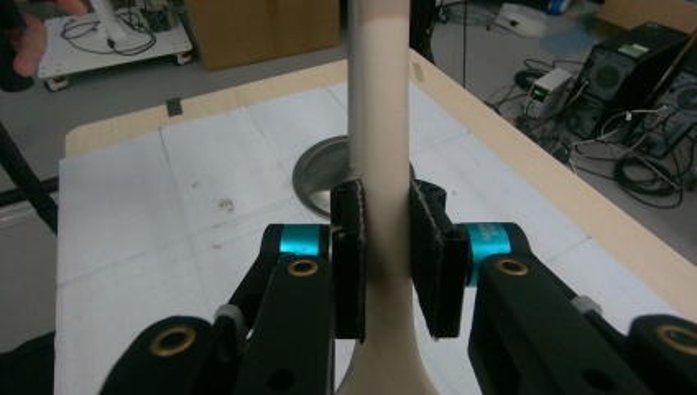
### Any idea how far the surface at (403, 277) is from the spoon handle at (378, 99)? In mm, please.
About 45mm

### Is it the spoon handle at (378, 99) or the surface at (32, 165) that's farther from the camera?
The surface at (32, 165)

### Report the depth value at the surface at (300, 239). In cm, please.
About 8.2cm

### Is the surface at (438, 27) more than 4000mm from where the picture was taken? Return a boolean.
False

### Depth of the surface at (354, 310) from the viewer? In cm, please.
About 7.6cm

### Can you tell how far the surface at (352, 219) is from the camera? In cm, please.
About 8.0cm

